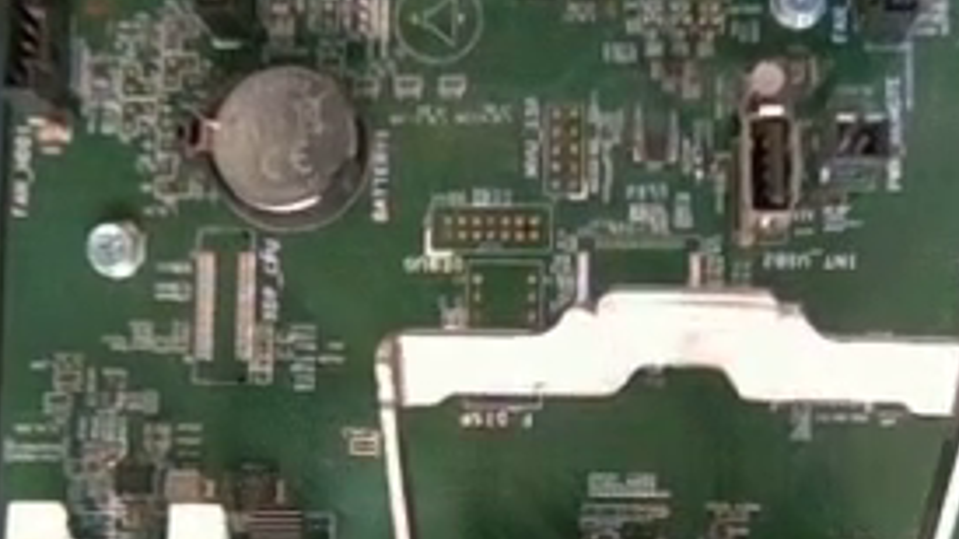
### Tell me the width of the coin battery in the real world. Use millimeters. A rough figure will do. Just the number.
21

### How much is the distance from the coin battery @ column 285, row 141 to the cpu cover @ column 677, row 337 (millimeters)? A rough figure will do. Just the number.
79

